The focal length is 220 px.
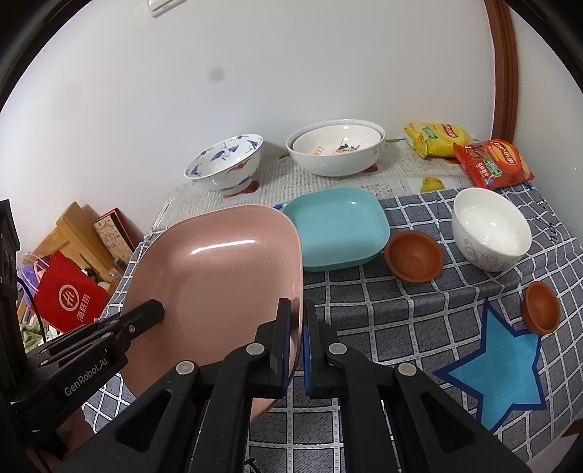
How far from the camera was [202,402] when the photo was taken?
0.199ft

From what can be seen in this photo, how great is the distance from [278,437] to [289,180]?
0.420 metres

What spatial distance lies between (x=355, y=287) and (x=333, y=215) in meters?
0.122

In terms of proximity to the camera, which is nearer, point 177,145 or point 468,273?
point 468,273

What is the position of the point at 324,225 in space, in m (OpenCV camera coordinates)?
(0.040, -0.034, 0.323)

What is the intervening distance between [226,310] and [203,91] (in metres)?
0.507

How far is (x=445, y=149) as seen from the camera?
0.364 metres

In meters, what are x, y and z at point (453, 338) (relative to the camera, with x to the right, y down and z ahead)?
(0.165, 0.095, 0.179)

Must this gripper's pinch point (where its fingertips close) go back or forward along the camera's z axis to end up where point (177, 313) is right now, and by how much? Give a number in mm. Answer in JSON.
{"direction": "forward", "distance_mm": 25}

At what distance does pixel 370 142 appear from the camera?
0.410 meters

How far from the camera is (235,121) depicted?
46.1 cm

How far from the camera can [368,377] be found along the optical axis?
0.061 m

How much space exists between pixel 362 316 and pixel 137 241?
858mm

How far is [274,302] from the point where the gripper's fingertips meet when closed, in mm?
18

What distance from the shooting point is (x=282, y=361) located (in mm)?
73

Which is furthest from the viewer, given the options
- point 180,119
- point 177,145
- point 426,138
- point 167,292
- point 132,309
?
point 177,145

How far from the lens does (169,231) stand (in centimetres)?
17.2

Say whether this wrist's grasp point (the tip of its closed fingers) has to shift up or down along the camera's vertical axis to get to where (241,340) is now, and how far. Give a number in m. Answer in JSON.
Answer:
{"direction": "down", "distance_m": 0.023}

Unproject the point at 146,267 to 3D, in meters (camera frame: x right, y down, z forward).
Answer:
(-0.127, 0.016, 0.159)

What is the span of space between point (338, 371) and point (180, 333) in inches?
5.03

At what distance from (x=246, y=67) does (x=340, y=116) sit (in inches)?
9.70

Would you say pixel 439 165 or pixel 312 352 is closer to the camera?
pixel 312 352

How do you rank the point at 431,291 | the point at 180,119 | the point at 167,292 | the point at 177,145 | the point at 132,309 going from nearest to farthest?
the point at 132,309 < the point at 167,292 < the point at 431,291 < the point at 180,119 < the point at 177,145

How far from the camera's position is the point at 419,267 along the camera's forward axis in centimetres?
23.9

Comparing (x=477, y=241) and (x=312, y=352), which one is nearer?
(x=312, y=352)

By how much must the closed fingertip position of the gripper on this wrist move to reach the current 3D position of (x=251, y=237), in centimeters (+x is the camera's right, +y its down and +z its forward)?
(-3.5, -4.5, 3.7)

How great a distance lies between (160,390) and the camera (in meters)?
0.051
